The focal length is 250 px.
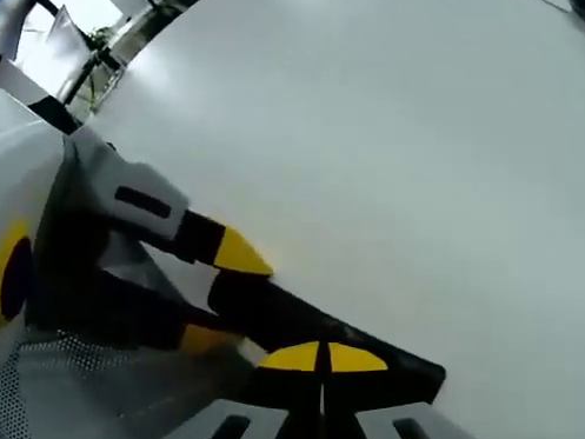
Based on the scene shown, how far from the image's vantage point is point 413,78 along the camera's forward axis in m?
0.164

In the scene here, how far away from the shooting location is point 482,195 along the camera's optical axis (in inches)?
4.80

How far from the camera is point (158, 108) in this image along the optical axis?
0.944 ft

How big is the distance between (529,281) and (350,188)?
0.133 m

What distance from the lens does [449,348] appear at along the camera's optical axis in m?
0.105

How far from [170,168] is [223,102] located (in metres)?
0.085

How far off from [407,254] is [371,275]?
2.4cm

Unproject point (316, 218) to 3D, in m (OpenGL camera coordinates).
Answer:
(0.015, 0.001, -0.156)

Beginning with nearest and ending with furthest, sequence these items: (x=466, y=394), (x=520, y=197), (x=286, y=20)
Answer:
1. (x=466, y=394)
2. (x=520, y=197)
3. (x=286, y=20)

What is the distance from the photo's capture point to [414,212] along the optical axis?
13.5 centimetres

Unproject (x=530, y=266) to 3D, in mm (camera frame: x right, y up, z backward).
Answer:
(143, -29, -97)

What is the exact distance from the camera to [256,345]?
142mm

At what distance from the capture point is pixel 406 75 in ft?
0.550

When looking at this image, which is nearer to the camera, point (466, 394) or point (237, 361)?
point (466, 394)

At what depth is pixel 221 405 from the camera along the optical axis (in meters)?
0.052

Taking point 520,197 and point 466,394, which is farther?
point 520,197

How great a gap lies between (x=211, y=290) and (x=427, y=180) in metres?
0.152

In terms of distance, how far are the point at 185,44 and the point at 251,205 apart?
0.416 metres

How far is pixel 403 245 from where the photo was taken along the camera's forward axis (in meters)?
0.133

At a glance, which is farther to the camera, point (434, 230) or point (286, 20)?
point (286, 20)

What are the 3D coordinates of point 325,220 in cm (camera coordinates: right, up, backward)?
(2.0, -0.1, -15.4)

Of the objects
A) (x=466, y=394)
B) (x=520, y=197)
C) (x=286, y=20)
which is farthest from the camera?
(x=286, y=20)

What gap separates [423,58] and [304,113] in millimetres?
125
